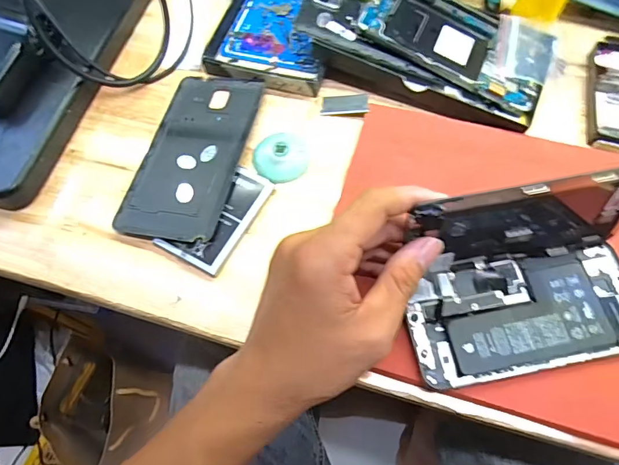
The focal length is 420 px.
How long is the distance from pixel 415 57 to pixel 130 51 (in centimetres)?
24.9

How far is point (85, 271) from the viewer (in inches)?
11.51

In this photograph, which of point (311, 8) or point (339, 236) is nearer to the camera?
point (339, 236)

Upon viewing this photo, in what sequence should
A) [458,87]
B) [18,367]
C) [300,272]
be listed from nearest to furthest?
1. [300,272]
2. [458,87]
3. [18,367]

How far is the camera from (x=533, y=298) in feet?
0.844

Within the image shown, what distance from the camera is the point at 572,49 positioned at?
35.1cm

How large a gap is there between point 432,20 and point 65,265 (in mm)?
333

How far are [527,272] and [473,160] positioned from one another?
9.3 cm

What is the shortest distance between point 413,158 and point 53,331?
30.42 inches

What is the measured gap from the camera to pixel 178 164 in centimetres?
31.8

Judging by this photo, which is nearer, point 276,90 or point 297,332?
point 297,332

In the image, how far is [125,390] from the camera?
680 mm

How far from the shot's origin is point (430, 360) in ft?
0.806

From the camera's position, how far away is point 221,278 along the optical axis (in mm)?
286

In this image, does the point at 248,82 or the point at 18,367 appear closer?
the point at 248,82

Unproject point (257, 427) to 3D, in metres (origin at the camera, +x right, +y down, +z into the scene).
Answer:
(-0.025, 0.095, 0.207)

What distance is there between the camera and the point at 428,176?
1.012 ft

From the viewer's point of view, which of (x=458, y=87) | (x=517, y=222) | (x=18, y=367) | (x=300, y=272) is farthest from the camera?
(x=18, y=367)

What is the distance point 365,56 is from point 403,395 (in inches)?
9.65

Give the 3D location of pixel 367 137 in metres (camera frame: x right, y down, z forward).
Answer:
(0.044, -0.071, 0.318)

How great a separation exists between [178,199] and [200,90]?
0.107 meters

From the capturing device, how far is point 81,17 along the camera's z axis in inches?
15.63

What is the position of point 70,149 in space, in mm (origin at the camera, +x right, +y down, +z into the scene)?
(-188, -65, 335)
